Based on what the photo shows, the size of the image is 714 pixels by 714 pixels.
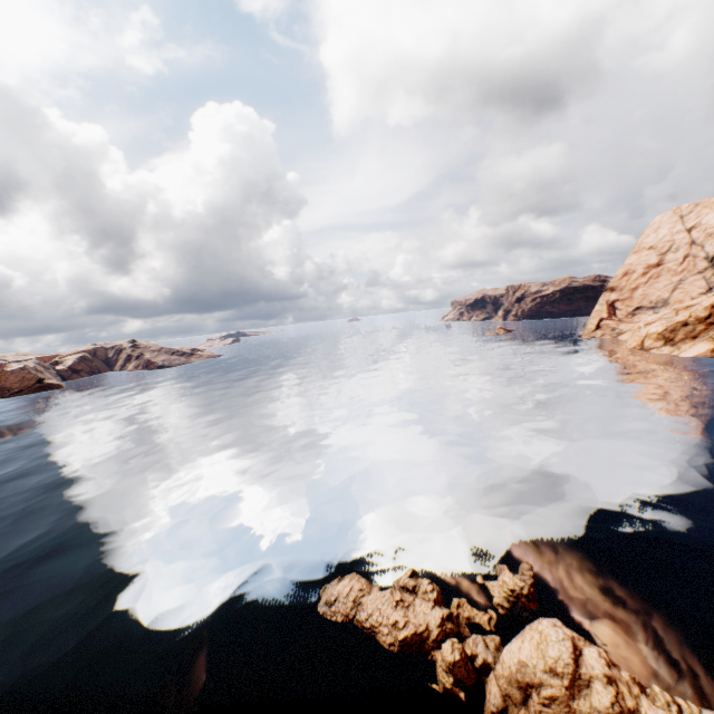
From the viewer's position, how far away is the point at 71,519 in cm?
2595

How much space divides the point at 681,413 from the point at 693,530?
20034mm

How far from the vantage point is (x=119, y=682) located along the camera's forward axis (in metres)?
13.4

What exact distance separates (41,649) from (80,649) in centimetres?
185

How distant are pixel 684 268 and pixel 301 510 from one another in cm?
9544

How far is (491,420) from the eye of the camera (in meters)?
36.5

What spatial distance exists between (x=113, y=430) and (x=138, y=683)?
145ft

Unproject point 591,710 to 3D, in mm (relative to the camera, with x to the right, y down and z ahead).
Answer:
(5977, 8987, 9086)

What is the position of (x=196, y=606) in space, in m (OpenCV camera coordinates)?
(-7.44, 11.59, 16.59)

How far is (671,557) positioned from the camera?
643 inches

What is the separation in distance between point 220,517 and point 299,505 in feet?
17.5

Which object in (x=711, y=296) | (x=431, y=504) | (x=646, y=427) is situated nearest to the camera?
(x=431, y=504)

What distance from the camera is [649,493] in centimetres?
2123

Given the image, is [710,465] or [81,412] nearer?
[710,465]

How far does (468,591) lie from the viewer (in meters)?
15.6

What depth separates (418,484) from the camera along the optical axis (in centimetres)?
2531

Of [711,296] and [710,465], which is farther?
[711,296]

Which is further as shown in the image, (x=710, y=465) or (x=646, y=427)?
(x=646, y=427)

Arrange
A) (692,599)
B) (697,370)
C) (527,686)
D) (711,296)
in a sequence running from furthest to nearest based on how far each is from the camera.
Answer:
(711,296) → (697,370) → (692,599) → (527,686)

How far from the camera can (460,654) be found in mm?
11875

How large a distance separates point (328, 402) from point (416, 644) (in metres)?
38.6

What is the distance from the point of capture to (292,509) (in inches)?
942

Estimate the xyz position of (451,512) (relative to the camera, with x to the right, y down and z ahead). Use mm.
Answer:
(5694, 9400, 21562)
